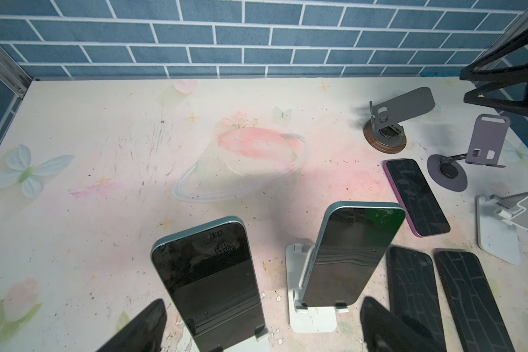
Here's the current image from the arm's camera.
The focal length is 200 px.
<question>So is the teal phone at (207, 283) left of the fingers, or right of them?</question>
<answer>Left, no doubt.</answer>
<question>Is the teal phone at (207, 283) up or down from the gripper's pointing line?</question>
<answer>Shift down.</answer>
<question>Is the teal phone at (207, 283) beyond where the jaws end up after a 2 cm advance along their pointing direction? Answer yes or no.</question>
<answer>yes</answer>
